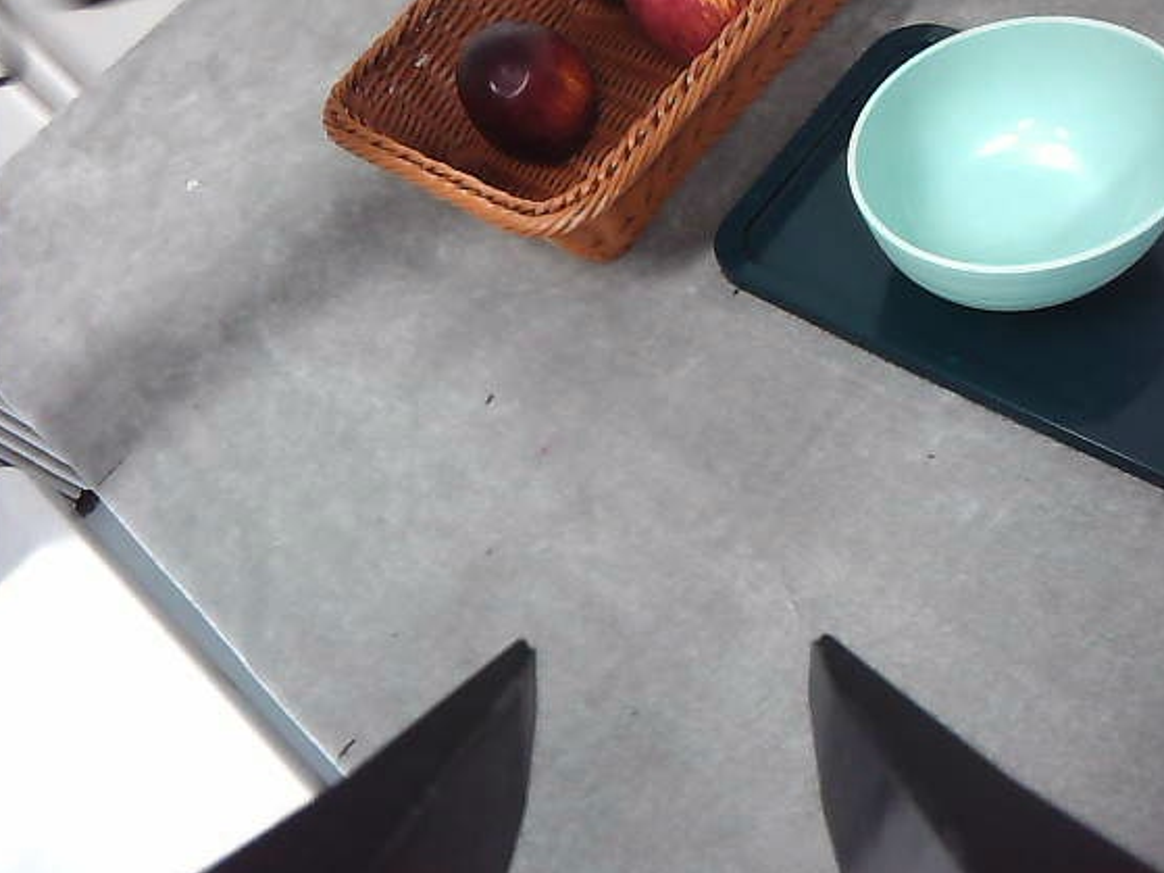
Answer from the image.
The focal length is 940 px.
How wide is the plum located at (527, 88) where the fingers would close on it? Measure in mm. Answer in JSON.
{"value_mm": 70}

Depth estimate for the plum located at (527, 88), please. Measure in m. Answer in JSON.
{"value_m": 0.445}

